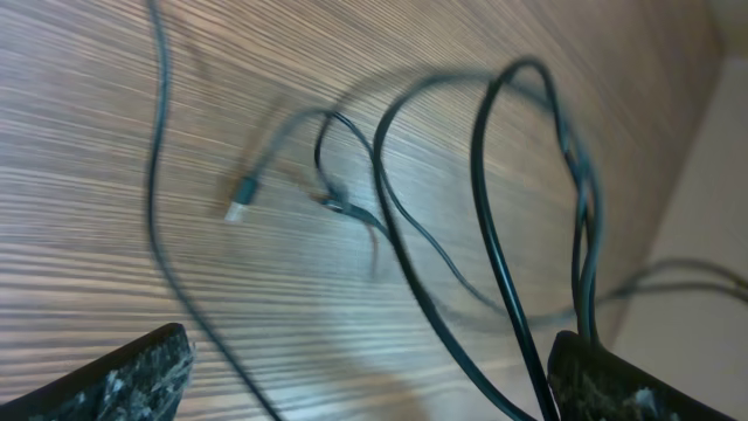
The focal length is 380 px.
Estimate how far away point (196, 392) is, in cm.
25.4
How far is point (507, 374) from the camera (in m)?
0.533
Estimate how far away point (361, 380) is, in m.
0.352
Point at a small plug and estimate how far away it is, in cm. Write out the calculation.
Location: (250, 185)
Edges: (231, 221), (253, 176)
Span in the image = √((253 − 231)² + (221 − 176)²) = 50 px
Physical span ≈ 3.2 cm
Depth = focal length × physical span ÷ span in the image = 380 × 3.2 ÷ 50 = 24.3 cm
